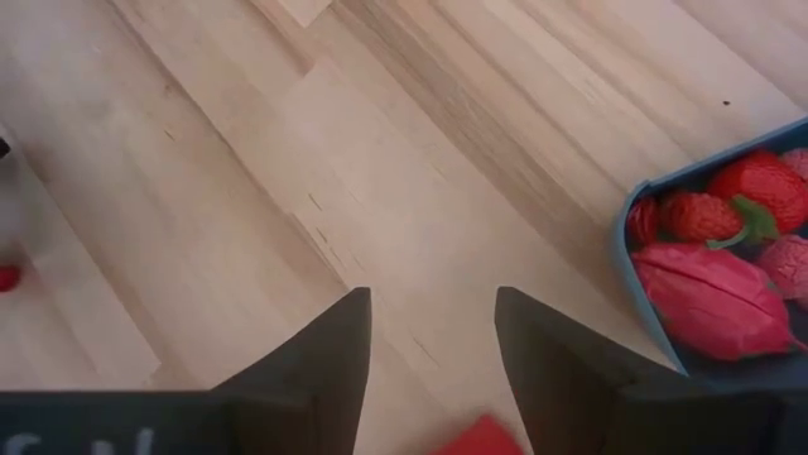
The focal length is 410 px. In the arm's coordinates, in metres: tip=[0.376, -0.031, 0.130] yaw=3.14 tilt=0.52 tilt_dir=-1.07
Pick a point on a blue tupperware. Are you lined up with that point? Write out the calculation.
Blue tupperware: at (773, 372)
Spot straight below the gripper: (481, 282)
Gap right in the picture ≈ 0.126 m
Gap up in the picture ≈ -0.036 m
Picture right, in the arm's axes = (cos(yaw), sin(yaw)) = (cos(3.14), sin(3.14)) = (-1.000, 0.002)
Picture up, in the arm's axes = (-sin(yaw), cos(yaw)) = (-0.002, -1.000)
Move = gap right · picture right + gap up · picture up = 0.126 · (-1.000, 0.002) + (-0.036) · (-0.002, -1.000) = (-0.126, 0.036) m
Target = tip + move = (0.376, -0.031) + (-0.126, 0.036) = (0.250, 0.005) m
Length of the move = √((-0.126)² + 0.036²) = 0.131 m
Lined up (within 0.02 m)? 0.131 ≥ 0.02, so no
